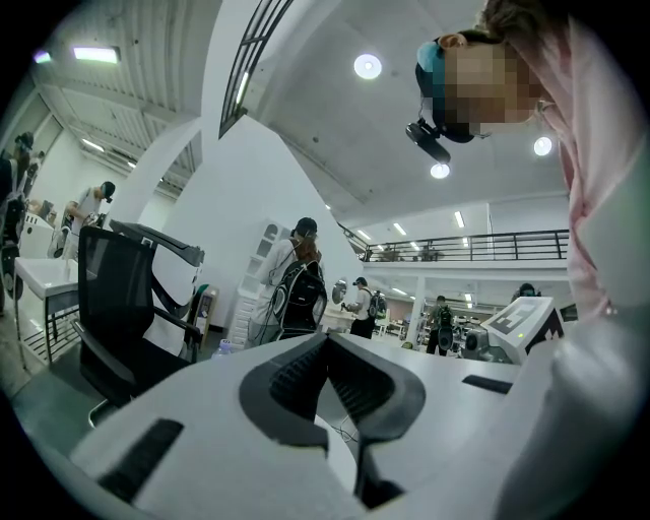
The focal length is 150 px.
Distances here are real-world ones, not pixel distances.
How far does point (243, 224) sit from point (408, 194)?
19.618 ft

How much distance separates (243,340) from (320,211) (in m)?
2.55

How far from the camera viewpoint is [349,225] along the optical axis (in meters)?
7.17

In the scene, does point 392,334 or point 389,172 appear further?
point 392,334

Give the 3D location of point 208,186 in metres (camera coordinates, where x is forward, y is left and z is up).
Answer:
(1.818, 1.705, 1.068)

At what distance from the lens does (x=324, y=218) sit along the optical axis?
9.998ft

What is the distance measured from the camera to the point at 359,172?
17.796ft

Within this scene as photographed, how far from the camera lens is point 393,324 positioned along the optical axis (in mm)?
5945

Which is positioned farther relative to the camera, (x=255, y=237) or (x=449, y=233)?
(x=449, y=233)

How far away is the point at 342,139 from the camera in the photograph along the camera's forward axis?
4329 millimetres

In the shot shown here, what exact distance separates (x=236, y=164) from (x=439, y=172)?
185.51 inches

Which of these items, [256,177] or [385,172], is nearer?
[256,177]

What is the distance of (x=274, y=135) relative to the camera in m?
2.40

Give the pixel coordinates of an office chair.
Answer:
(127, 304)

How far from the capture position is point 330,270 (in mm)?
3100

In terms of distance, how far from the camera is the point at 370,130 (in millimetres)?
3730

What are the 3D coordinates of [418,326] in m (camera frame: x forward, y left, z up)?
(3.765, -2.709, -1.953)

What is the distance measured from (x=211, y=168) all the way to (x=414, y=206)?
6.71 meters
